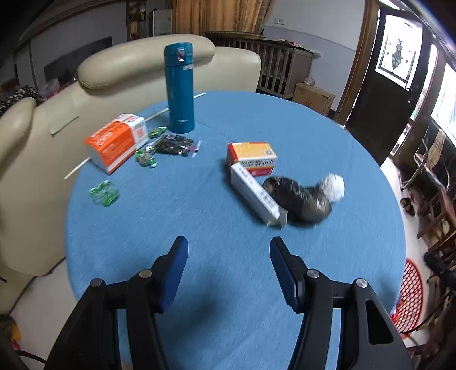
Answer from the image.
further back: the cream sofa at <137, 63> or the crumpled black bag at <299, 199>: the cream sofa
length of the long white carton at <256, 196>: 12 cm
Euclidean the round blue desk at <228, 228>–the white paper wad at <333, 186>: 20 cm
farther item, the long white carton at <256, 196> vs the dark snack packet at <172, 144>: the dark snack packet
camera depth of the upright teal flask at <179, 88>: 32 cm
